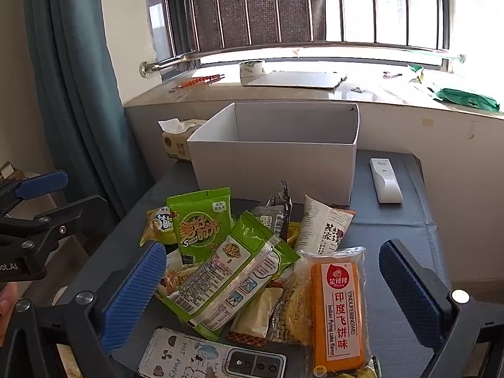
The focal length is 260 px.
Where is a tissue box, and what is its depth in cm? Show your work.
Pixel: (178, 131)
Edge pixels: (180, 160), (182, 121)
Span in the image = sqrt((182 - 180)^2 + (160 - 121)^2) = 39 px
True span ≈ 9.6 cm
Depth = focal length * true span / span in the image = 260 * 9.6 / 39 = 64.0 cm
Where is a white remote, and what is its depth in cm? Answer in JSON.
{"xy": [387, 189], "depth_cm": 42.0}
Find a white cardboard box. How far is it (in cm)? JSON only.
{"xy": [253, 146], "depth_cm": 40.6}
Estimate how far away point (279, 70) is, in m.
0.915
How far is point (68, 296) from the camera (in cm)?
27.8
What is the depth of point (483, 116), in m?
0.457
